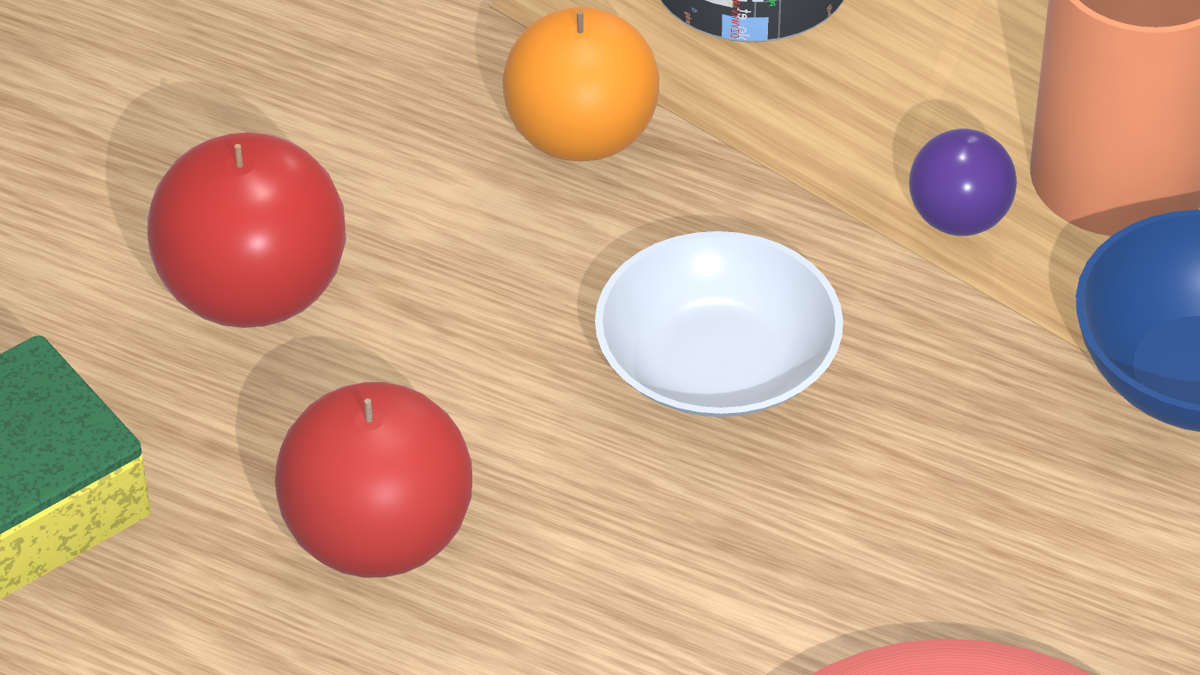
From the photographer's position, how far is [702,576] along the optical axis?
136.6 centimetres

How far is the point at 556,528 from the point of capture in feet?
4.535

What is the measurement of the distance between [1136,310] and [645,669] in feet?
0.836

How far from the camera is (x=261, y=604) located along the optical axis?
4.459ft

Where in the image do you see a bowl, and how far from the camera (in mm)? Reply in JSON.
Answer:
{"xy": [718, 323], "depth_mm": 1447}

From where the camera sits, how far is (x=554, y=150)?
58.69 inches

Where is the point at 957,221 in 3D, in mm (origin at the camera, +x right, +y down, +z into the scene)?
(141, -46, 1460)

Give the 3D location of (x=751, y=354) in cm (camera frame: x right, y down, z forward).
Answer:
(5.9, 0.7, 143.6)

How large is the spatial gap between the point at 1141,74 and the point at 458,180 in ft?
0.929

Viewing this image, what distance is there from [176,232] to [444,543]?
0.168 m

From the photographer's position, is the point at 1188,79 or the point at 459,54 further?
the point at 459,54

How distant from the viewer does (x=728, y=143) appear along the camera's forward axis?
152.0 cm

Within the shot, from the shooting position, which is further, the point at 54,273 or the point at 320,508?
the point at 54,273

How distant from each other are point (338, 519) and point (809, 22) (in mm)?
356

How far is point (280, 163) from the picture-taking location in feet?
4.648

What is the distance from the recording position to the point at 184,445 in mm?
1412

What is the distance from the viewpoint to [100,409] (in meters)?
1.369

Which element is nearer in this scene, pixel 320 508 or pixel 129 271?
pixel 320 508
